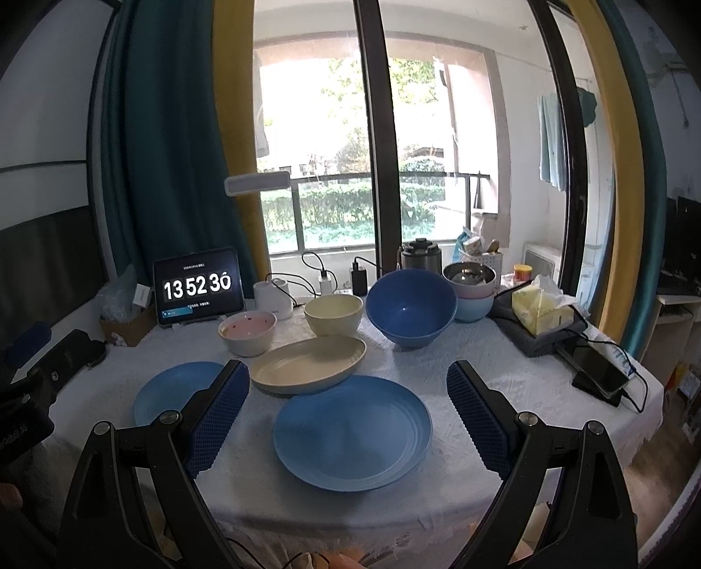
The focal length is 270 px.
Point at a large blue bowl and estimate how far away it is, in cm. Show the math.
Position in the image: (410, 305)
Opposite edges: (382, 333), (440, 275)
Apparent size = √((440 − 382)² + (333 − 275)²) = 82 px
True size ≈ 15.6 cm
Distance from the camera = focal length × true size / apparent size = 270 × 15.6 / 82 = 51.4 cm
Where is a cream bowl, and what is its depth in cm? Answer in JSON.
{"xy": [327, 309], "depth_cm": 57.9}
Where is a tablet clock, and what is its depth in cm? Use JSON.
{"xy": [200, 285], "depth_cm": 62.2}
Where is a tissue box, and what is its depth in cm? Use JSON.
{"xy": [130, 332], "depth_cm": 47.9}
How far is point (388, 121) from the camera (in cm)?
65.5
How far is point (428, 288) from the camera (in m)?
0.509
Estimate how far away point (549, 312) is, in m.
0.378
